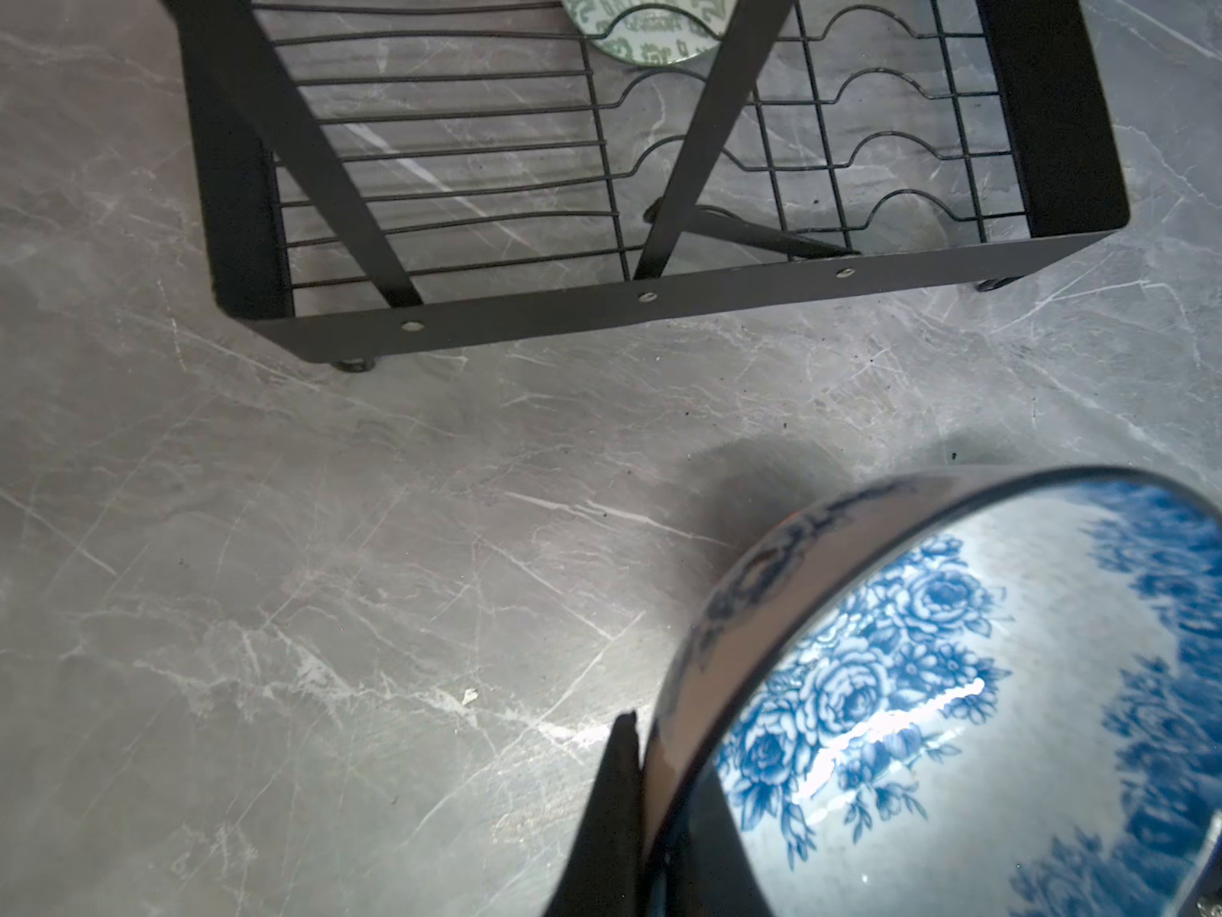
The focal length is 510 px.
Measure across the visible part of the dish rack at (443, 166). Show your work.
Actual size ≈ 40.7 cm
Opposite edges: (199, 185), (1123, 185)
Size in the image = 1123 - 199 = 924 px
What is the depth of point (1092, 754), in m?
0.111
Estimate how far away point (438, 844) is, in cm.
23.6
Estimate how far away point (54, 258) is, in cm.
22.7
